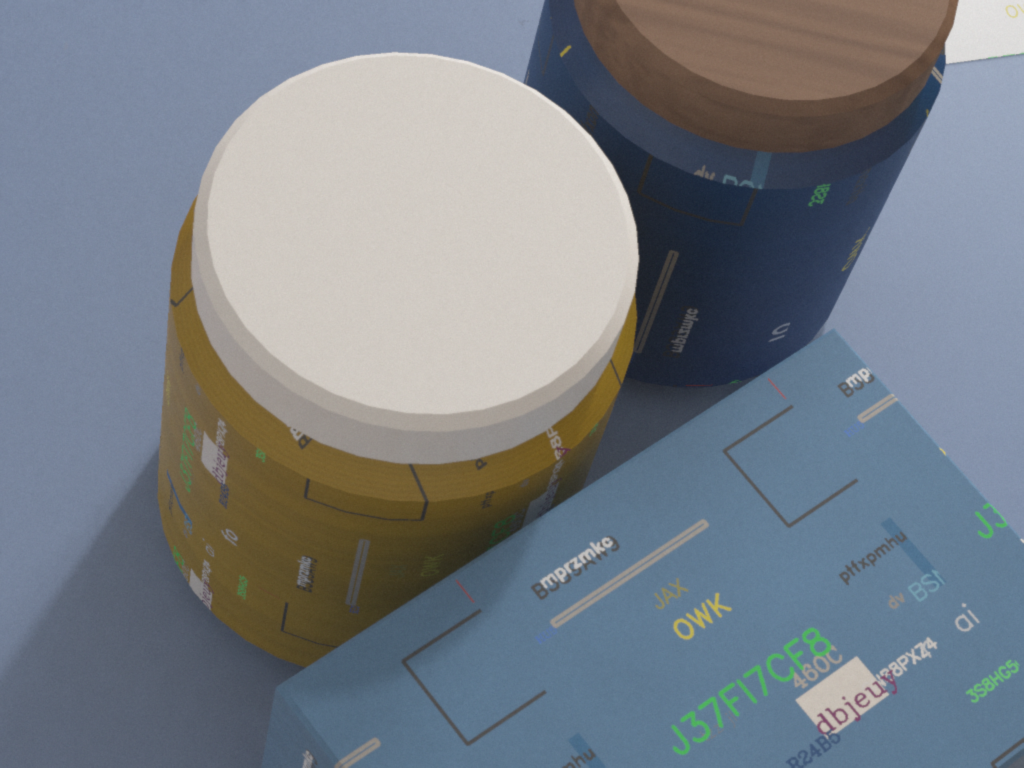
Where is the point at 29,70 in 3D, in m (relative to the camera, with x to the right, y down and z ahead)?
(-0.100, -0.065, 0.543)

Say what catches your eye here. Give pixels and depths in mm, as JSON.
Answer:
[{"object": "jar", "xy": [385, 341], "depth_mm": 409}]

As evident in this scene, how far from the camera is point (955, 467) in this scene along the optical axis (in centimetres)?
44.1

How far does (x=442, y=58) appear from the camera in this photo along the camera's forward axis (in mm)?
438

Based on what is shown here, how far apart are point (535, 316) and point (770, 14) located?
0.077 metres

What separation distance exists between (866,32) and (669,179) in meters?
0.043

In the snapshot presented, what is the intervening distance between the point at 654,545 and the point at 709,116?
0.077m

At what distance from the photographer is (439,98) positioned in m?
0.434

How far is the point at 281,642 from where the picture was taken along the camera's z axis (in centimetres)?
47.4

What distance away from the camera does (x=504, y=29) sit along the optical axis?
0.566 meters

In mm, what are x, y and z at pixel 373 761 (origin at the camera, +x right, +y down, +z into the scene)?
(-21, 58, 400)

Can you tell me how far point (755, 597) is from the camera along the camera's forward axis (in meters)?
0.423

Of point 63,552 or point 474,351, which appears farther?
point 63,552

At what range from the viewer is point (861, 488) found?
17.17 inches

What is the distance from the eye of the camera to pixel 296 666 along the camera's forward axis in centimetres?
48.7

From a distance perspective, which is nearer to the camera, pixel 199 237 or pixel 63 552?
pixel 199 237

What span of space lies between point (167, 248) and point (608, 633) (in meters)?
0.155

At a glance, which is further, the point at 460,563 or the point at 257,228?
the point at 460,563
